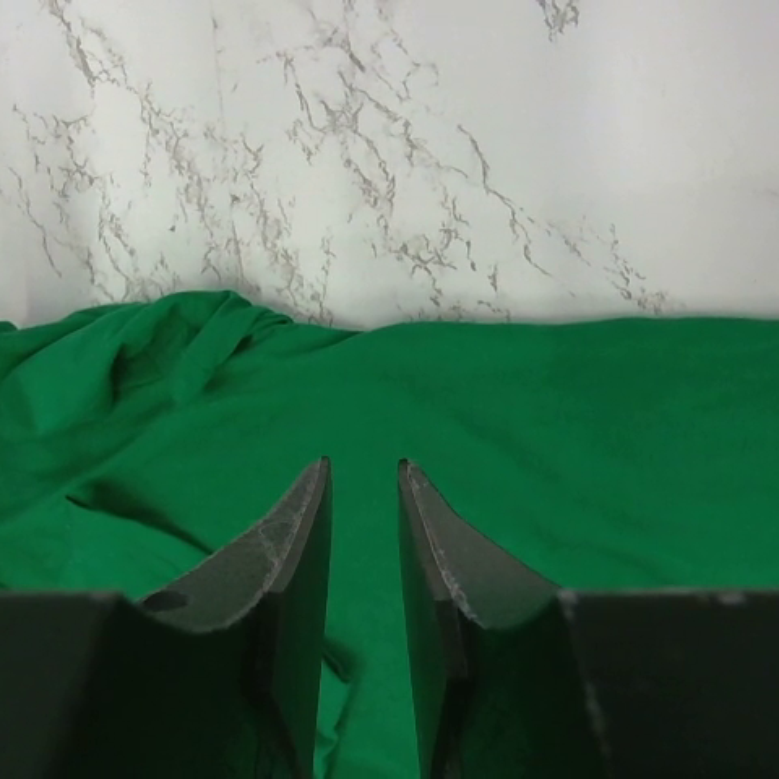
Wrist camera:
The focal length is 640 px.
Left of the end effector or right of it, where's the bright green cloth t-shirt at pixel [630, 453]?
right
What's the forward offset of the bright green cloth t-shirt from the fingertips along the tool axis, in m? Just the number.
0.053
